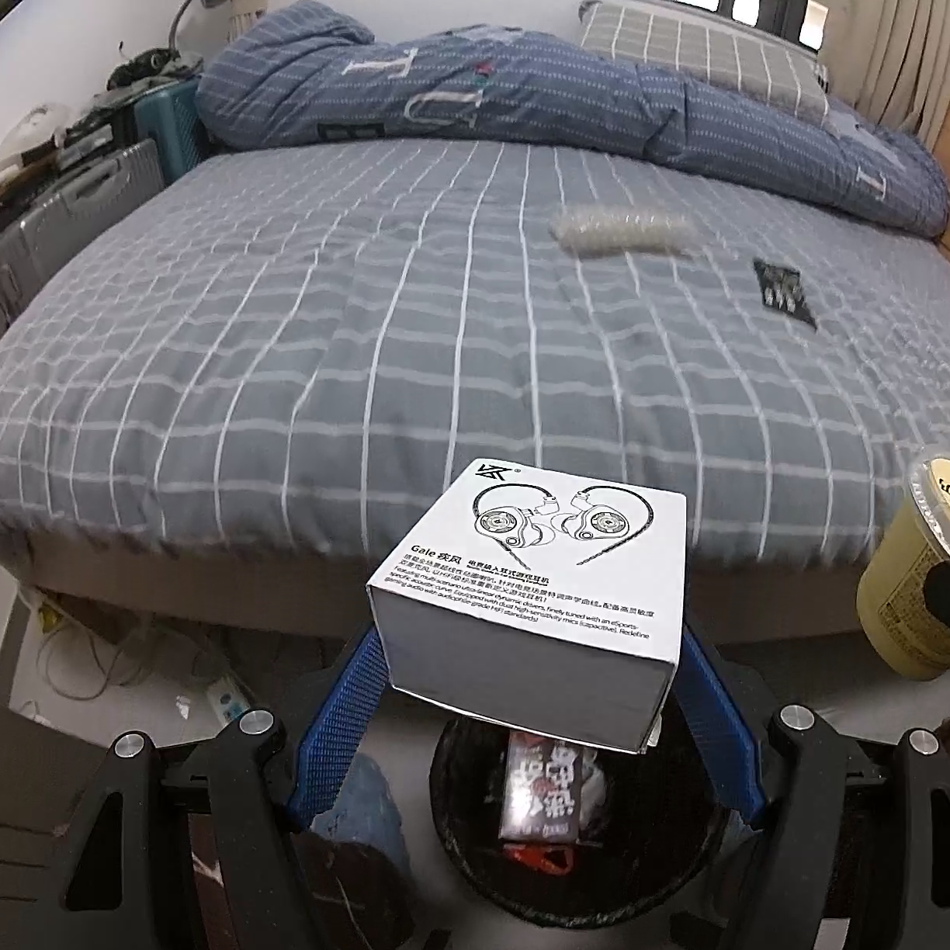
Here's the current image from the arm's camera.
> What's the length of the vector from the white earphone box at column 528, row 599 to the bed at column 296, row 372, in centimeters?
approximately 24.5 centimeters
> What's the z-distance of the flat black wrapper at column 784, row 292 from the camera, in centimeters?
approximately 40.4 centimeters
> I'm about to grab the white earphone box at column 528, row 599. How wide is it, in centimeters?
approximately 6.9 centimeters
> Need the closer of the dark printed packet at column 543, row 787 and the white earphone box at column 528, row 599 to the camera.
the white earphone box
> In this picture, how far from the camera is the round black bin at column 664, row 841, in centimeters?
approximately 39.2 centimeters
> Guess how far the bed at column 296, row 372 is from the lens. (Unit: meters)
approximately 0.269 meters
